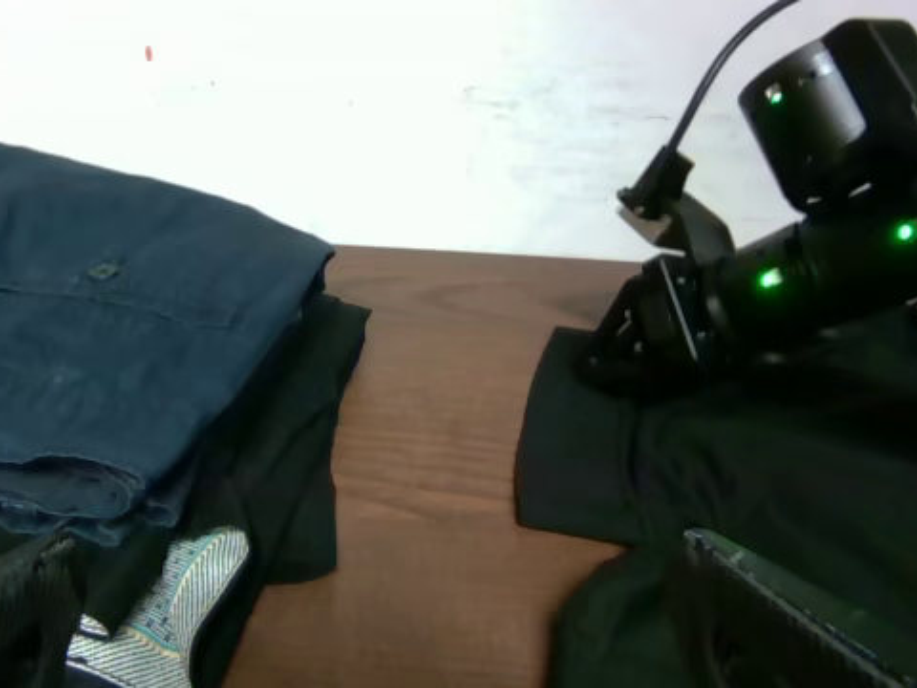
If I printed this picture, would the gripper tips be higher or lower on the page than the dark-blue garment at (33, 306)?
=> Lower.
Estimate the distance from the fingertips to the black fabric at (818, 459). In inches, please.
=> 14.9 in.
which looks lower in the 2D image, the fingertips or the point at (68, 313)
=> The fingertips.
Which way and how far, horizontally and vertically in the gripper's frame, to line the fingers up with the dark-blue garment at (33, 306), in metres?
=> 0.152 m left / 0.032 m down.
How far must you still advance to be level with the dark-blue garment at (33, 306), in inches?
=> 7.1 in.
